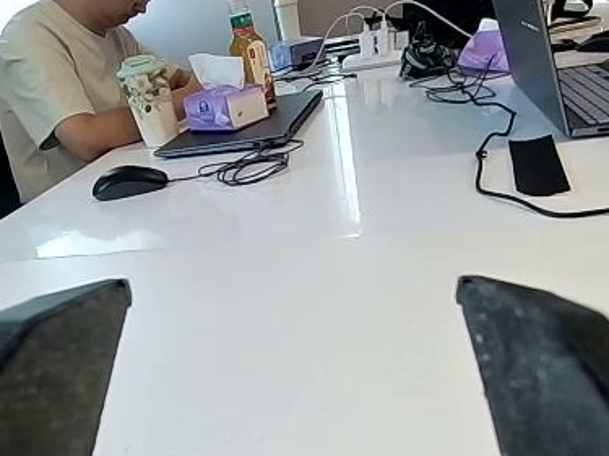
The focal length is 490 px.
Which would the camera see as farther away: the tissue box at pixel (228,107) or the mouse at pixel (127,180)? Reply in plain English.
In terms of distance to the camera, between the tissue box at pixel (228,107) and the mouse at pixel (127,180) the larger belongs to the tissue box.
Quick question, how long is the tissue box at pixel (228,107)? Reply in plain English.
The length of the tissue box at pixel (228,107) is about 139 millimeters.
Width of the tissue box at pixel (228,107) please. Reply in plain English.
The estimated width of the tissue box at pixel (228,107) is 69 millimeters.
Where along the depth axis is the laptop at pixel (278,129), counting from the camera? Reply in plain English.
Seen from the camera, the laptop at pixel (278,129) lies at a depth of 793 millimeters.
